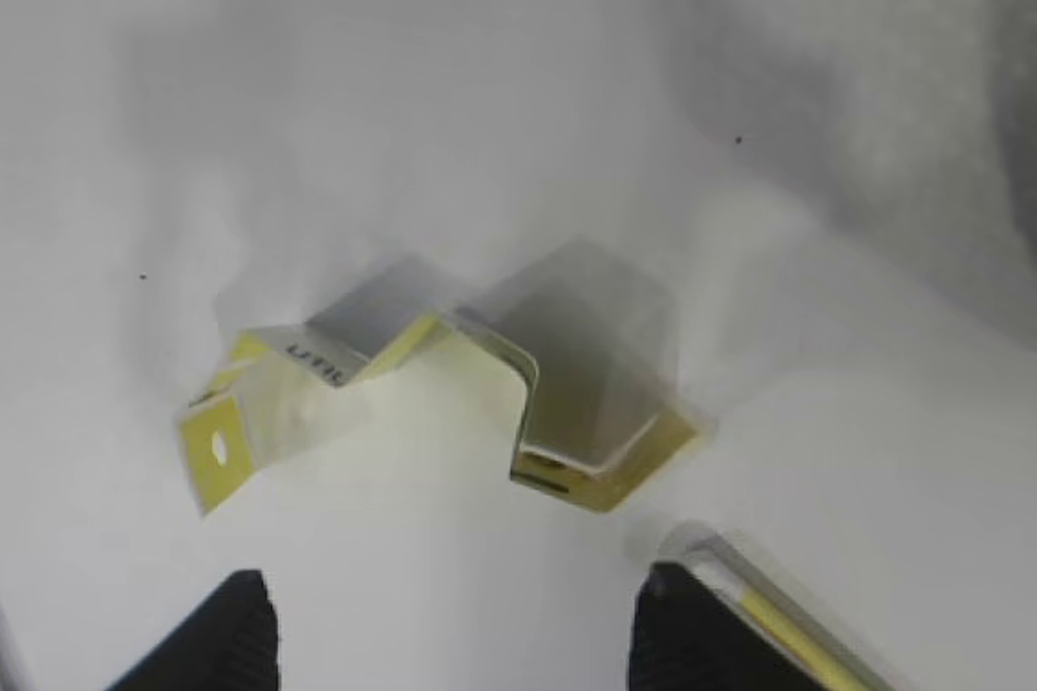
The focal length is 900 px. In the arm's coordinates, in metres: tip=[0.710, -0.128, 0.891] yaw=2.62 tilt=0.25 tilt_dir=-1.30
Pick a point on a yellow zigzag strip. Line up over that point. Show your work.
Yellow zigzag strip: at (584, 483)
Spot straight below the gripper: (509, 412)
Offset right in the picture ≈ 0.018 m
Offset up in the picture ≈ -0.011 m
Picture right, in the arm's axes = (cos(yaw), sin(yaw)) = (cos(2.62), sin(2.62)) = (-0.867, 0.498)
Picture up, in the arm's axes = (-sin(yaw), cos(yaw)) = (-0.498, -0.867)
Move = offset right × picture right + offset up × picture up = 0.018 × (-0.867, 0.498) + (-0.011) × (-0.498, -0.867) = (-0.010, 0.019) m
New position = tip + move = (0.710, -0.128) + (-0.010, 0.019) = (0.700, -0.109) m
Distance to move = √((-0.010)² + 0.019²) = 0.021 m
Already lined up (within 0.02 m)? 0.021 ≥ 0.02, so no
